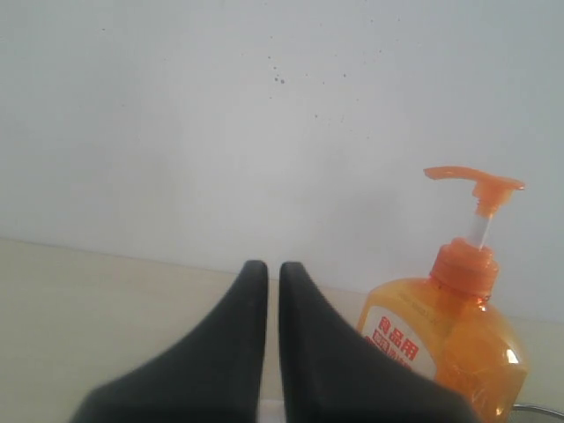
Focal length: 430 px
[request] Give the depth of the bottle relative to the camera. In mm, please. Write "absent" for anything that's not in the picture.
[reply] 249 mm.
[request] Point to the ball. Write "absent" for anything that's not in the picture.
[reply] absent
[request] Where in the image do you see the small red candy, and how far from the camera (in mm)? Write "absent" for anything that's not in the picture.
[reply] absent
